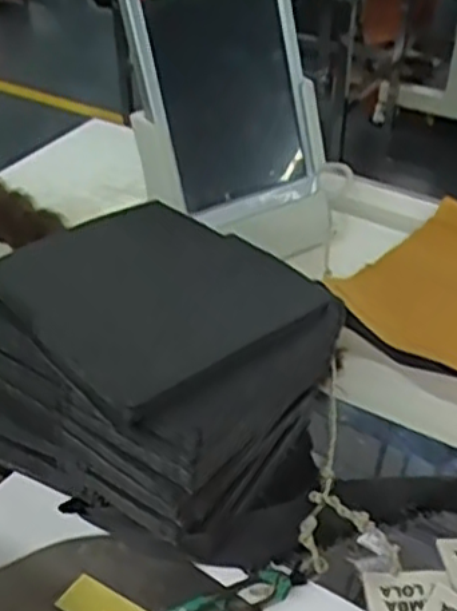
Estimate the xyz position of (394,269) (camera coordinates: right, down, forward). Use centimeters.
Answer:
(13.7, -2.9, 67.9)

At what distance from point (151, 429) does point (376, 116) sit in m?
2.392

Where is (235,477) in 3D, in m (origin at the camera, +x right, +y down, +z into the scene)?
(0.004, 0.100, 0.467)

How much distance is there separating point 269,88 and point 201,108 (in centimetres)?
6.2

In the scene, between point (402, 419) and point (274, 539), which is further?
point (402, 419)

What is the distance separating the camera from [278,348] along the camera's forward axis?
456 mm

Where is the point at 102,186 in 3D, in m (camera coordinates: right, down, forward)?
(-0.125, -0.117, 0.814)

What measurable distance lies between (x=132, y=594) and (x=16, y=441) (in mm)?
118

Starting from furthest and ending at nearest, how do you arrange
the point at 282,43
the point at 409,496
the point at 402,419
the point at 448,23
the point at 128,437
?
the point at 448,23 > the point at 282,43 > the point at 402,419 > the point at 409,496 > the point at 128,437

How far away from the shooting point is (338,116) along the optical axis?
7.985 feet

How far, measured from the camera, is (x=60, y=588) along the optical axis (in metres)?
0.438

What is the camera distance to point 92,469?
46.0 cm

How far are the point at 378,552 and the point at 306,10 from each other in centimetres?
211.8

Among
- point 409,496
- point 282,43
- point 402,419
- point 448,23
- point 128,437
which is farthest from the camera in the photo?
point 448,23

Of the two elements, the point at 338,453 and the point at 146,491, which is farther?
the point at 338,453

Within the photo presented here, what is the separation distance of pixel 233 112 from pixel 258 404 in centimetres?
29.0

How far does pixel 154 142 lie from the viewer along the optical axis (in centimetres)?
63.9

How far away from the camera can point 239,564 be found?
453mm

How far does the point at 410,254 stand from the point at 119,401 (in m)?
0.350

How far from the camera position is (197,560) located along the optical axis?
458 mm

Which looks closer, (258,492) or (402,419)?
(258,492)

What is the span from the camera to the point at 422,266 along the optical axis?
0.688 meters

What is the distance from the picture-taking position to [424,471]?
513 millimetres
